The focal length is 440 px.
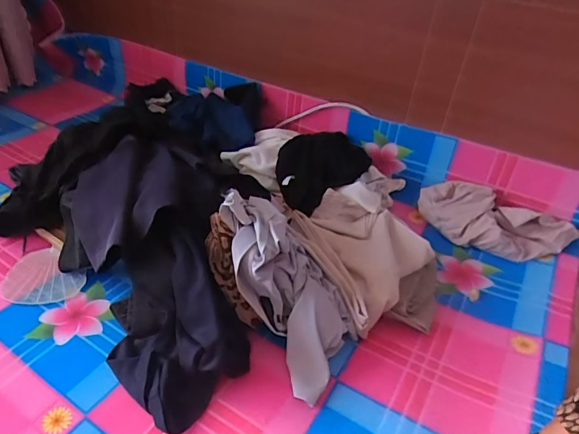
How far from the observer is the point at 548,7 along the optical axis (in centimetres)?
85.2

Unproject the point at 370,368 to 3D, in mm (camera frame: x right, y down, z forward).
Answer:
(120, 226, 662)

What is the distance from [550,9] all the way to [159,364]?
93.0 cm

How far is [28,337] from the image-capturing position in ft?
2.112

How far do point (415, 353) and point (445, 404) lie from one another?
8.7cm

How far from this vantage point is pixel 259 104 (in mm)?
1180

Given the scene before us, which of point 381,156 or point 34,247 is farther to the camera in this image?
point 381,156

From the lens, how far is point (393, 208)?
37.83 inches

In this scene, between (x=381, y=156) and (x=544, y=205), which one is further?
(x=381, y=156)

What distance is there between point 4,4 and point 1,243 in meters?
0.961

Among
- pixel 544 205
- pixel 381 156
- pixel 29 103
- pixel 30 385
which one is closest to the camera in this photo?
pixel 30 385

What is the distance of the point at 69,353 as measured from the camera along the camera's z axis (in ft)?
2.082

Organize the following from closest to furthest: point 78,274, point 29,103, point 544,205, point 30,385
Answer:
point 30,385 → point 78,274 → point 544,205 → point 29,103

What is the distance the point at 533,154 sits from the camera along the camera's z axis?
0.874 meters

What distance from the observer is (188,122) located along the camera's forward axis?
1.104 m

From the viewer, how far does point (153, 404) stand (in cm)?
56.2

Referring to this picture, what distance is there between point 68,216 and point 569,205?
2.998 feet

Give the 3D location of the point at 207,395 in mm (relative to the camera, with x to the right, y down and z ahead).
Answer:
(-112, 242, 596)

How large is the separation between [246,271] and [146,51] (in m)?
0.975

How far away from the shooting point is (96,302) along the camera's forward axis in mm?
713

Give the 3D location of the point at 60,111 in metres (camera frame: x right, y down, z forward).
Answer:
(-0.757, -0.350, 1.427)

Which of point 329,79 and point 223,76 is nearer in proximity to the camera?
point 329,79

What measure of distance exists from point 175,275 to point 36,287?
28.5cm
